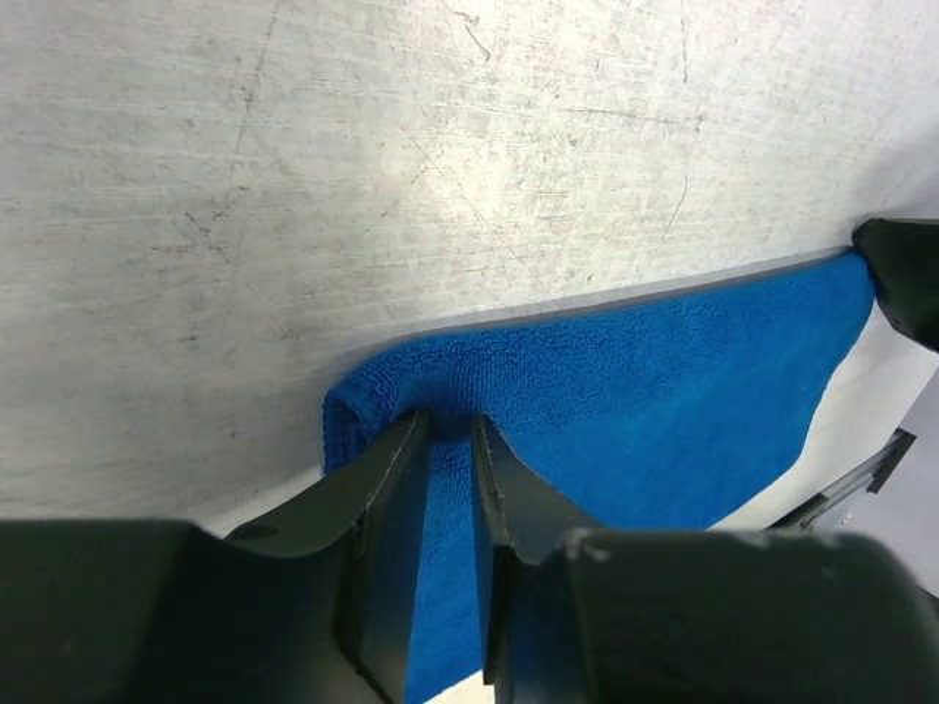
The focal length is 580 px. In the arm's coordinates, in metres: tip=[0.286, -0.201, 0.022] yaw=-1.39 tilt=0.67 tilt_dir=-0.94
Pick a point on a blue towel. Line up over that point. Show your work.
Blue towel: at (660, 411)
Going straight down, the gripper lands at: (445, 423)
Error right in the image ~ 0.093 m
Error up in the image ~ -0.040 m (as if seen from straight overhead; perspective puts the point's pixel above the landing spot)
Image right, in the arm's axes = (cos(yaw), sin(yaw)) = (cos(-1.39), sin(-1.39)) = (0.180, -0.984)
Image up, in the arm's axes = (-sin(yaw), cos(yaw)) = (0.984, 0.180)
Move = error right * image right + error up * image up = 0.093 * (0.180, -0.984) + (-0.040) * (0.984, 0.180) = (-0.023, -0.099) m
New position = tip + move = (0.286, -0.201) + (-0.023, -0.099) = (0.263, -0.300) m
Distance to move = sqrt((-0.023)**2 + (-0.099)**2) = 0.102 m
Lined up already (within 0.02 m)? 0.102 >= 0.02, so no
